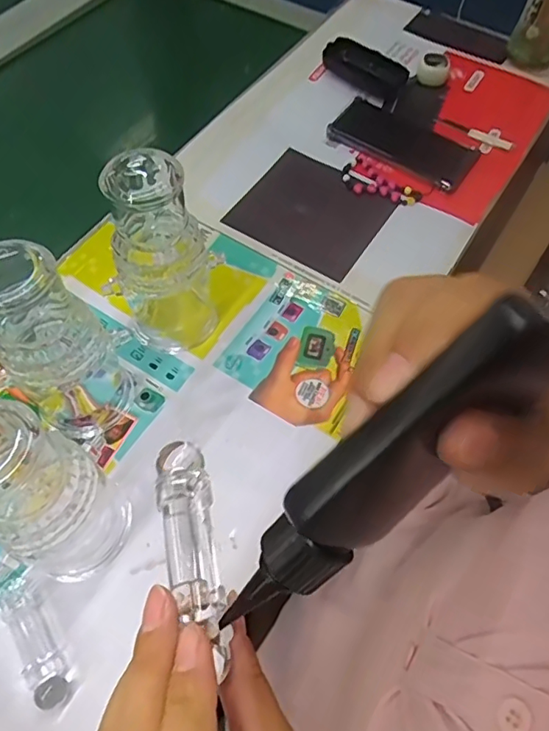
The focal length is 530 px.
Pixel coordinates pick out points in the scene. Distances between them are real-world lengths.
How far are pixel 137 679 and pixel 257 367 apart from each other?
324mm

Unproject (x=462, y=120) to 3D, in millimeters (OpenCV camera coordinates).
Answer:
(235, -306, 660)

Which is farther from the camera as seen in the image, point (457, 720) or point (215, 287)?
point (215, 287)

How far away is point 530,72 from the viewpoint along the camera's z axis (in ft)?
2.25

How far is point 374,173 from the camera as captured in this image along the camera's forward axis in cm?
59.3

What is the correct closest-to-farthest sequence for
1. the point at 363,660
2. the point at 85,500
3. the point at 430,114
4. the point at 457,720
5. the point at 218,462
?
the point at 457,720 → the point at 85,500 → the point at 363,660 → the point at 218,462 → the point at 430,114

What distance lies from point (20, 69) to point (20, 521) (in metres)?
0.69

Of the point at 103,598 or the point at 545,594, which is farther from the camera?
the point at 103,598

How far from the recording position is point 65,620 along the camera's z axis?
0.37 m

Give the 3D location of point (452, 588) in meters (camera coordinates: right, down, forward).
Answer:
(0.097, 0.121, 0.287)

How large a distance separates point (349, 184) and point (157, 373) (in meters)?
0.30

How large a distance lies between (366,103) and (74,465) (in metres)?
0.56

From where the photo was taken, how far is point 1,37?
699 mm

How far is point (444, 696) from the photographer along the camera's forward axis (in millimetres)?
251

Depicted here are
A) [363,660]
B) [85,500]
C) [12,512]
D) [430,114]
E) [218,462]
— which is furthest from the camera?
[430,114]

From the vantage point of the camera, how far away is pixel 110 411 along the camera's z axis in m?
0.45

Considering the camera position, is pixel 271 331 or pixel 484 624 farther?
pixel 271 331

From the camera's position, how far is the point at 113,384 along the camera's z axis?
463 mm

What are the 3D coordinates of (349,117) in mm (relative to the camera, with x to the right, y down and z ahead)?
(94, -310, 658)

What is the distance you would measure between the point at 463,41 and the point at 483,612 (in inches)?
29.30

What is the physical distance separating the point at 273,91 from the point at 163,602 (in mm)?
669

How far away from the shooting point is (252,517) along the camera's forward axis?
16.15 inches

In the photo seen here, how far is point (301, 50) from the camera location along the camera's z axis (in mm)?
697
